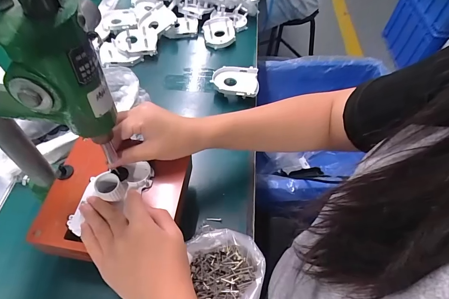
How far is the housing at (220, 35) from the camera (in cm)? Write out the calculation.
Endpoints: (218, 16), (218, 49)
Physical span ~ 7.1 cm
Apparent span = 49 - 16 = 33 px
Focal length ~ 280 px
Depth = focal length * physical span / apparent span = 280 * 7.1 / 33 = 60.2 cm
